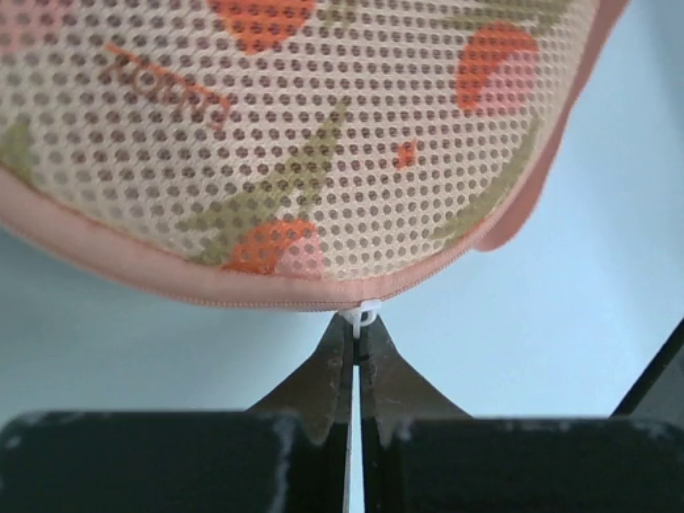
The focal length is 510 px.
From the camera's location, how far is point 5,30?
8.9 centimetres

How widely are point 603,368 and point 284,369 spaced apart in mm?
179

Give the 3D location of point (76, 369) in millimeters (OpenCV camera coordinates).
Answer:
(-74, 32, 145)

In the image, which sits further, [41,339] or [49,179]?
[41,339]

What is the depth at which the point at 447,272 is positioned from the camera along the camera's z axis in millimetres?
203

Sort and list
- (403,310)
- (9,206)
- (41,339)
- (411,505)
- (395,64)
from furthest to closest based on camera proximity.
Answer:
(403,310)
(41,339)
(395,64)
(9,206)
(411,505)

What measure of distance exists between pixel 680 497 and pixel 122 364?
0.148 meters

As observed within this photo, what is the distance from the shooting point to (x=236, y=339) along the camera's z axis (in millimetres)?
165

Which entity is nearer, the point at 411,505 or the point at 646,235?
the point at 411,505

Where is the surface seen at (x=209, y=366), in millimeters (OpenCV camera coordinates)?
(-42, 35, 162)

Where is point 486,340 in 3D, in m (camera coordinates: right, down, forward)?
(0.062, 0.036, 0.218)

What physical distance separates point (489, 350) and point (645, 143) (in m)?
0.137

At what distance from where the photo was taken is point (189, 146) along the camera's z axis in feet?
0.324

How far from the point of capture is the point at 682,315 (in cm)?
29.0

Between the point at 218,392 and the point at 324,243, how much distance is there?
0.080 metres

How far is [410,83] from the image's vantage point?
11.8 centimetres

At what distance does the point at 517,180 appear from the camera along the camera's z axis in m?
0.137

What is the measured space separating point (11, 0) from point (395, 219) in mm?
82

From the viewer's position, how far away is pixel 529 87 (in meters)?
0.134

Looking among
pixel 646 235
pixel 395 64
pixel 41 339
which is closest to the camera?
pixel 395 64

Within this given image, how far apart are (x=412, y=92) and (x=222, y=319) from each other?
0.090 meters

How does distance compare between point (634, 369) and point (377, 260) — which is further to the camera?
point (634, 369)

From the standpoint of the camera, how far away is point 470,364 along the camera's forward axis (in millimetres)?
215
